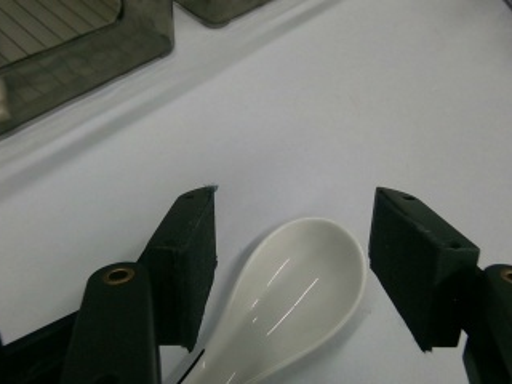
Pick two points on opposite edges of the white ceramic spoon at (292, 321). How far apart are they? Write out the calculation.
Physical span ≈ 4.1 cm
Endpoints: (233, 290), (325, 339)
Span in the image = √((325 - 233)² + (339 - 290)²) = 104 px
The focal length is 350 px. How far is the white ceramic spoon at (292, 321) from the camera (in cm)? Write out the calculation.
Distance = focal length · physical span / span in the image = 350 · 4.1 / 104 = 13.8 cm
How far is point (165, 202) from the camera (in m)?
0.157
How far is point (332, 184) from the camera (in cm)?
17.7
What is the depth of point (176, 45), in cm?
21.5
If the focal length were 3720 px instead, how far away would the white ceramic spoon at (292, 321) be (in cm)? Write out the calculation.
Distance = focal length · physical span / span in the image = 3720 · 4.1 / 104 = 146.7 cm
